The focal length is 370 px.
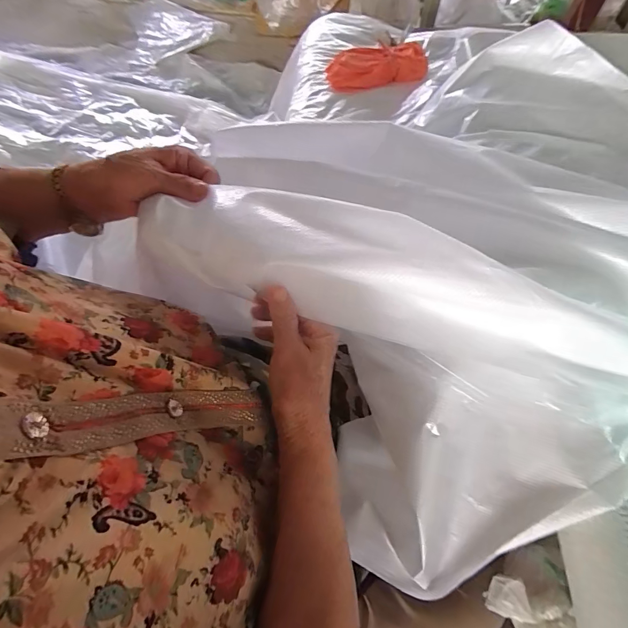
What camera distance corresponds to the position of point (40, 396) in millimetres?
191

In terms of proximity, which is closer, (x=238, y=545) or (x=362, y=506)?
(x=238, y=545)

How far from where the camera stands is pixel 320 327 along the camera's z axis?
0.974 ft

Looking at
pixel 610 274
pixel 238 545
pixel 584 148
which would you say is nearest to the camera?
pixel 238 545

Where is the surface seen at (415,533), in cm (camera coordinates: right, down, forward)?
(9.1, 19.6, 32.8)

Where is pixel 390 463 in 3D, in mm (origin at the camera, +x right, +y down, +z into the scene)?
(82, 160, 393)

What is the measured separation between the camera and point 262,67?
1570mm

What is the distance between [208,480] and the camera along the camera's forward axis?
0.795 ft

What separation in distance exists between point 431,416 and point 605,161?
1.223ft

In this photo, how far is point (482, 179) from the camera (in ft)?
1.26

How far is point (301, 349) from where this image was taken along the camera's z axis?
11.15 inches

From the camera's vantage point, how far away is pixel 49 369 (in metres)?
0.20

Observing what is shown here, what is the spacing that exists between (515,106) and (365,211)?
340 millimetres

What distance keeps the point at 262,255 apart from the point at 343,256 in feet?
0.19

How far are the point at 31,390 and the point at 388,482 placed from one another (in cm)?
31.7

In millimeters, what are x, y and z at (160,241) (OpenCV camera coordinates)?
(-134, -63, 320)

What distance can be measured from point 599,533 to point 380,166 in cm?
40.7

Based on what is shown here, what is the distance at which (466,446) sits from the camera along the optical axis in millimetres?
332

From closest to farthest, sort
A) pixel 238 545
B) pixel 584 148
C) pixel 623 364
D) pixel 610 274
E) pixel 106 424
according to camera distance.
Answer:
pixel 106 424, pixel 238 545, pixel 623 364, pixel 610 274, pixel 584 148

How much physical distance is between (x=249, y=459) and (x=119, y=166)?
274mm

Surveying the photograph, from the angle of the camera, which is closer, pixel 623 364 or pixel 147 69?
pixel 623 364

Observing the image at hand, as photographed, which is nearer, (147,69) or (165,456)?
(165,456)

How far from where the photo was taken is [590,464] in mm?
284
